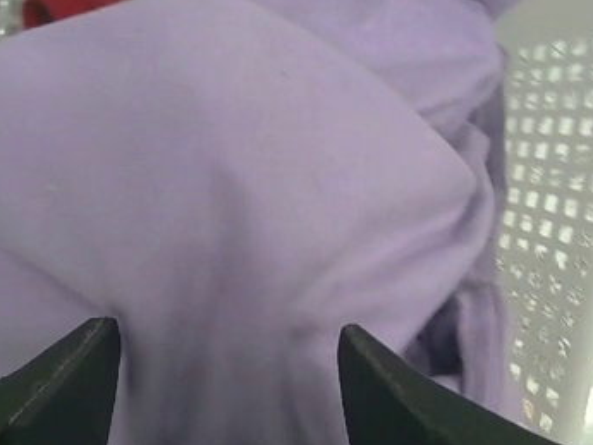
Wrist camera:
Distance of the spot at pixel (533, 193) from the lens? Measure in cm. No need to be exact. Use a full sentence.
The z-distance from the camera to the spot at pixel (533, 193) is 29 centimetres.
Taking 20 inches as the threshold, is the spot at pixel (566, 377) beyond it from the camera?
No
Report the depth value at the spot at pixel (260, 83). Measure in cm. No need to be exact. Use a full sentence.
From the viewpoint of this photo, the spot at pixel (260, 83) is 16 centimetres away.
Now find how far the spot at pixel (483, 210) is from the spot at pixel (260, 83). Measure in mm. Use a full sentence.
A string stretched from the spot at pixel (260, 83) to the spot at pixel (483, 210) would measure 69 millimetres.
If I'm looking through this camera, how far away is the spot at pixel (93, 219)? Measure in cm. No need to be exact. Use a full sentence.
From the lens, the spot at pixel (93, 219) is about 16 centimetres away.
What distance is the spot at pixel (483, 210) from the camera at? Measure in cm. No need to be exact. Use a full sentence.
The camera is separated from the spot at pixel (483, 210) by 18 centimetres.
